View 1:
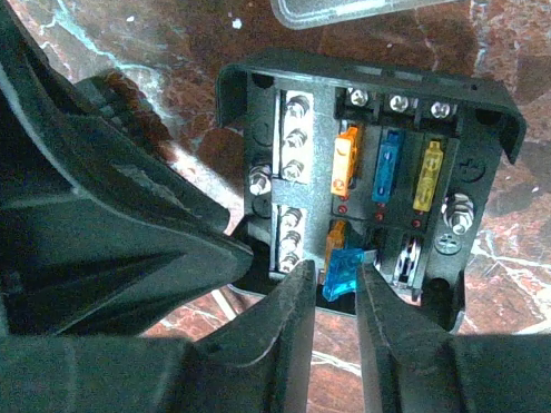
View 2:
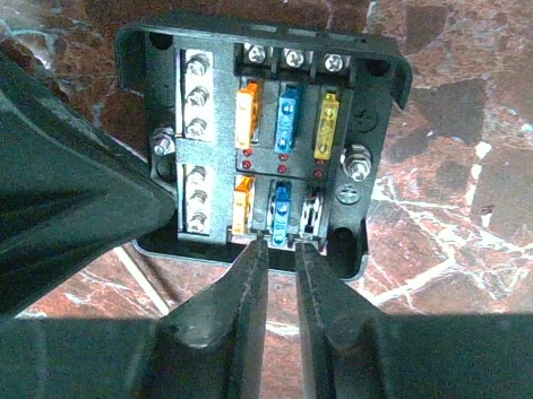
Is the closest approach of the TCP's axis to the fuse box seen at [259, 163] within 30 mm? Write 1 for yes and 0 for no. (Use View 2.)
1
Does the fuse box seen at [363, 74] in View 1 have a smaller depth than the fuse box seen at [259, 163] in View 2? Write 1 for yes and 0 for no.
1
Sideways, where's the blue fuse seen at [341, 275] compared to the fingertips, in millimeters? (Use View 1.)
Right: 7 mm.
